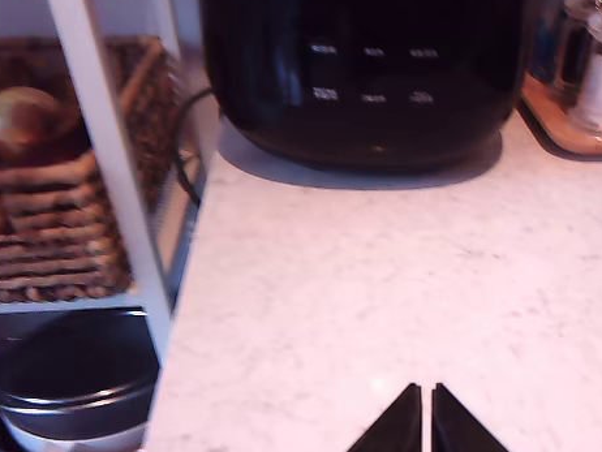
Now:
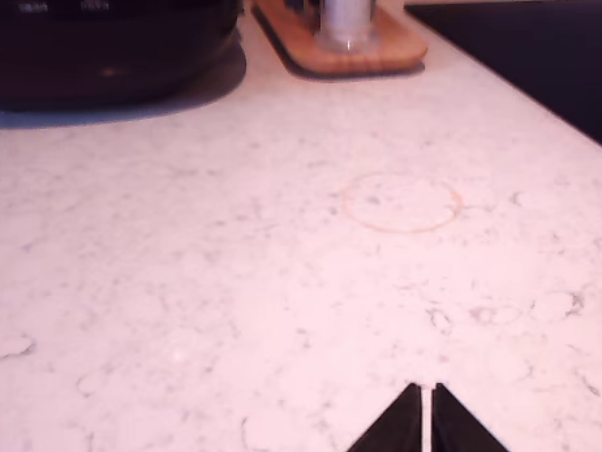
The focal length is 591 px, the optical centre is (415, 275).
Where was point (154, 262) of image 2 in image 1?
[467, 348]
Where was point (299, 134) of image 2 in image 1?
[566, 221]
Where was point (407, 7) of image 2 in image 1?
out of view
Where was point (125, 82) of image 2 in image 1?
[420, 158]
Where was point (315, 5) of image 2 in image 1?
[569, 82]
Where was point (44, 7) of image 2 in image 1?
[379, 95]
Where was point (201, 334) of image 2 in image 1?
[525, 435]
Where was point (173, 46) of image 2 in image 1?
[469, 131]
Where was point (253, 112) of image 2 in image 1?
[519, 191]
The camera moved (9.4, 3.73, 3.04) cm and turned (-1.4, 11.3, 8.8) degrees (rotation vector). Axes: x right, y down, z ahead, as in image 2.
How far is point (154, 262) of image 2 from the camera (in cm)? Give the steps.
Same point in image 1: (467, 348)
Lens distortion: small
With the camera's turn undone = (467, 348) rotated by (1.4, -11.3, -8.8) degrees = (360, 334)
Shift in x = 360 - 154 = 206 px
Pixels from centre = 360 - 415 = -55 px
Depth = (focal length * move right - pixels from centre * move ahead) / shift = (591 * 9.4 - (-55) * 3.04) / 206 = (5555.4 - (-167.2)) / 206 = 5722.6 / 206 = 27.8 cm
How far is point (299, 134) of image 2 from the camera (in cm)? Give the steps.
Same point in image 1: (566, 221)
Lens distortion: small
With the camera's turn undone = (566, 221) rotated by (1.4, -11.3, -8.8) degrees = (436, 195)
Shift in x = 436 - 299 = 137 px
Pixels from centre = 436 - 415 = 21 px
Depth = (focal length * move right - pixels from centre * move ahead) / shift = (591 * 9.4 - 21 * 3.04) / 137 = (5555.4 - 63.84) / 137 = 5491.56 / 137 = 40.1 cm
